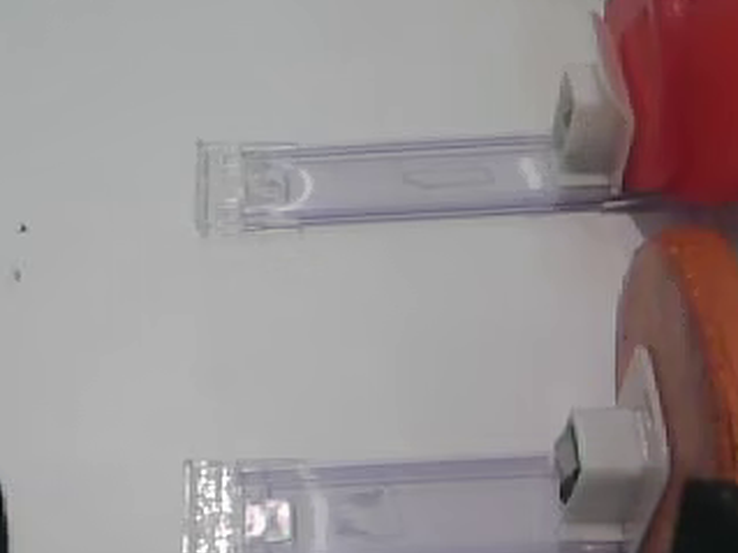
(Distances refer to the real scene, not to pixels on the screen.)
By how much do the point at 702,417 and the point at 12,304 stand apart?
234 millimetres

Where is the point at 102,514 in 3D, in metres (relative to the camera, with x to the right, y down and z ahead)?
(-0.080, 0.071, 0.338)

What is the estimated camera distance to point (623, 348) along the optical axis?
1.066 feet

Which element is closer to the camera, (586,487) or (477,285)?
(586,487)

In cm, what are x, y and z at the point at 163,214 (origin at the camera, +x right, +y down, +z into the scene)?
(-7.4, -2.2, 40.5)

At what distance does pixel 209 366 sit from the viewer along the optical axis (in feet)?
1.203

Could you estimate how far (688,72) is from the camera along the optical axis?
349 mm

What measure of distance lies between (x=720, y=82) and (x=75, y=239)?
0.222 meters

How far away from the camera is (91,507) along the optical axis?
1.114ft

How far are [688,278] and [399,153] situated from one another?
0.167 metres

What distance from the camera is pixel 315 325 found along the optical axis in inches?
14.73

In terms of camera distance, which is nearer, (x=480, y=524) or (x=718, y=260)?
(x=718, y=260)

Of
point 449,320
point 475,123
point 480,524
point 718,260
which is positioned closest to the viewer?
point 718,260

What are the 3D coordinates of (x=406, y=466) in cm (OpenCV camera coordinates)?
(1.1, 5.7, 34.3)

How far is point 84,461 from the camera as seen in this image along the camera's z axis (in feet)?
1.145

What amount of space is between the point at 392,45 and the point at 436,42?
0.017 metres

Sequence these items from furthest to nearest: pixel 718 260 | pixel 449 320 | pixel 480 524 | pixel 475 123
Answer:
pixel 475 123
pixel 449 320
pixel 480 524
pixel 718 260

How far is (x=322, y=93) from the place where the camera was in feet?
1.429

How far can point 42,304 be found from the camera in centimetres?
38.4

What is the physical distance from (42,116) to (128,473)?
16.1cm

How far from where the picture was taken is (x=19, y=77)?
0.449m

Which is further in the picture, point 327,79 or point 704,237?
point 327,79

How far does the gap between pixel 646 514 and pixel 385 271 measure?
125mm
